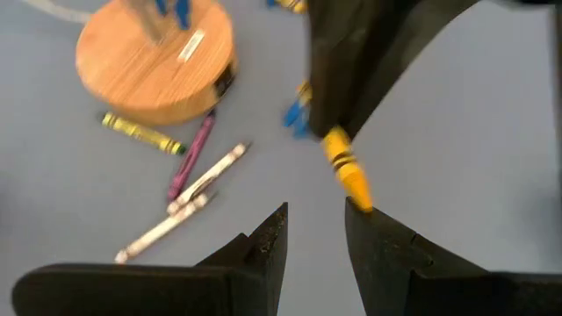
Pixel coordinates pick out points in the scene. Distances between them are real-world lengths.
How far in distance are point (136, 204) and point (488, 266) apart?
29.1 centimetres

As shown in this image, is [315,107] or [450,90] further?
[450,90]

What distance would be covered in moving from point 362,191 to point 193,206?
0.553 ft

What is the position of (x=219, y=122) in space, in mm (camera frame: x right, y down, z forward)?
(-59, -36, 264)

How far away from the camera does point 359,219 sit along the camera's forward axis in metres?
0.086

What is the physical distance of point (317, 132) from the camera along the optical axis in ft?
0.375

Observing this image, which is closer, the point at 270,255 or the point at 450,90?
the point at 270,255

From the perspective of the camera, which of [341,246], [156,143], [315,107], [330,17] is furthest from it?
[156,143]

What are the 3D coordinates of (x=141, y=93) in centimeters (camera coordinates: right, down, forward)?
(-11.8, -5.6, 23.6)

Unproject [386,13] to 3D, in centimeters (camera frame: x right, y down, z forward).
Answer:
(3.7, -5.3, 10.1)

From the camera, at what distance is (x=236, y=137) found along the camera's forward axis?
0.259 m

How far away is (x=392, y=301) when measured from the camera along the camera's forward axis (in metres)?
0.066

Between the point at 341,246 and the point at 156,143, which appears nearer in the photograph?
the point at 341,246

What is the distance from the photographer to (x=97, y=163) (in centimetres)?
24.7

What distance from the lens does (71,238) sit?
224 mm

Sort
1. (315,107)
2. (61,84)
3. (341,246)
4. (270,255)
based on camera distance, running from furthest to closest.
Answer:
(61,84) > (341,246) > (315,107) > (270,255)

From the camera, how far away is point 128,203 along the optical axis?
0.771 feet

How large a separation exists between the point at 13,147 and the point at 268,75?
0.784 feet

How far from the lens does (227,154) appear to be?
9.94 inches

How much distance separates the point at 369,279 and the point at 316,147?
0.183 meters

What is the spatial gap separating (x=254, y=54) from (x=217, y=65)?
2.30 inches

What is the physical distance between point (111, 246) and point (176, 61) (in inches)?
6.41

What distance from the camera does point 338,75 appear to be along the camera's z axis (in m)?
0.101
